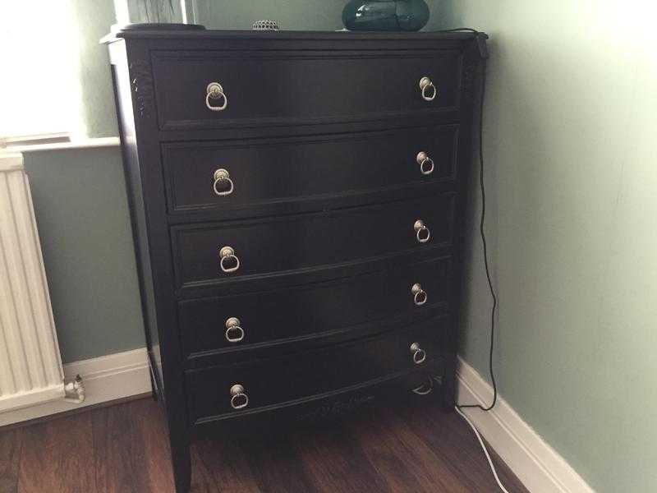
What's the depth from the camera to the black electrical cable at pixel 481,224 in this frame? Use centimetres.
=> The camera is 240.6 centimetres from the black electrical cable at pixel 481,224.
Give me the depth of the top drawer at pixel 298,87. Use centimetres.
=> Approximately 208.5 centimetres.
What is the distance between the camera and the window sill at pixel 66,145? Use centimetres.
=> Estimated at 242.7 centimetres.
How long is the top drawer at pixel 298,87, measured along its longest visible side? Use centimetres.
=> Estimated 72.4 centimetres.
